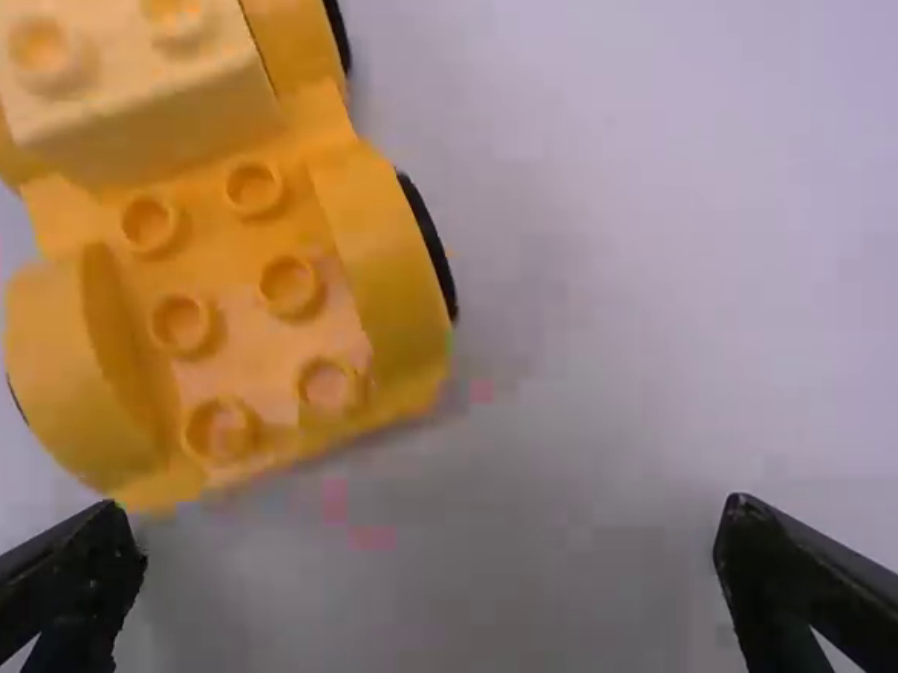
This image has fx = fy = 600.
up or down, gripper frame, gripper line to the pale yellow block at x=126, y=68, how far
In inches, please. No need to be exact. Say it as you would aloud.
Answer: up three inches
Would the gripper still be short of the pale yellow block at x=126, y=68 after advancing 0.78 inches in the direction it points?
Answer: no
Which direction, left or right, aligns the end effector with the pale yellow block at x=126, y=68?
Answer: left
